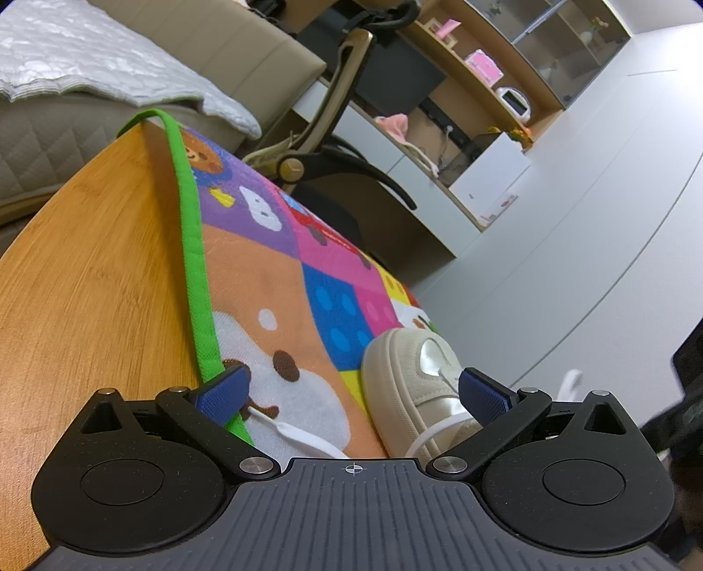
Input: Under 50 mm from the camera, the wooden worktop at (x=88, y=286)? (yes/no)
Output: no
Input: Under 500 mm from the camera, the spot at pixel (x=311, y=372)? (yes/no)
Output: yes
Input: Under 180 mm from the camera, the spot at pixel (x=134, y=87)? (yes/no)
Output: no
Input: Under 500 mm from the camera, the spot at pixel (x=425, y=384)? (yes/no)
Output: yes
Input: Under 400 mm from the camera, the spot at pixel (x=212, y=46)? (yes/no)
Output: no
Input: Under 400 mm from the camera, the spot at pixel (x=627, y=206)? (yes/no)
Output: no
